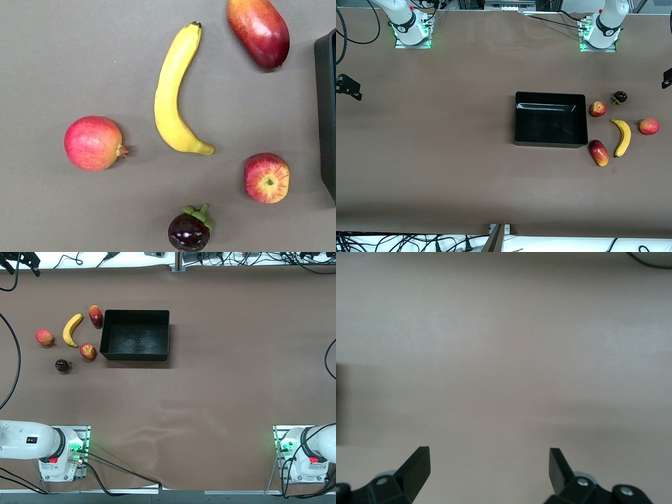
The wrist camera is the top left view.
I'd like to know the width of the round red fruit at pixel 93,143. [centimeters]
7.8 cm
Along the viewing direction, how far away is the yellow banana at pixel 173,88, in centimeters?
53.1 cm
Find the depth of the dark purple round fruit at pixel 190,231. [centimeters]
55.2 cm
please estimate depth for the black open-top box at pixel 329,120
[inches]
19.5 in
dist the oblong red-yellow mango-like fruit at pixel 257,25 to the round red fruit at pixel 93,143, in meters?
0.263 m
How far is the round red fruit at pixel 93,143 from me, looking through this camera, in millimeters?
511 mm
